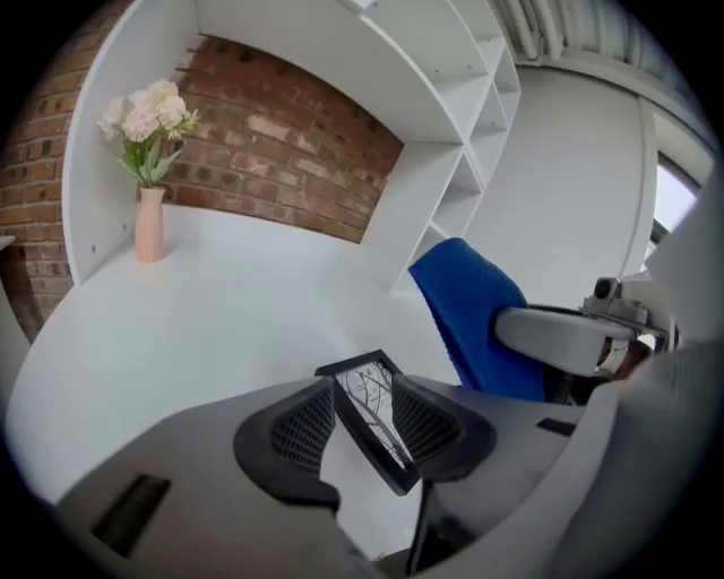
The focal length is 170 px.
Tell me: point (231,330) or point (274,245), which is nearer the camera?
Point (231,330)
Tell me: point (460,337) or point (256,369), which is nearer the camera?
Point (460,337)
Tell me: point (471,366) or point (393,287), which is nearer the camera?
Point (471,366)
Measure how far point (275,161) and point (256,369) are from each other. Use m. Roughly is fine.
0.53 metres
Give me the depth of point (275,161). Use m. Roughly is fine.
0.39 metres
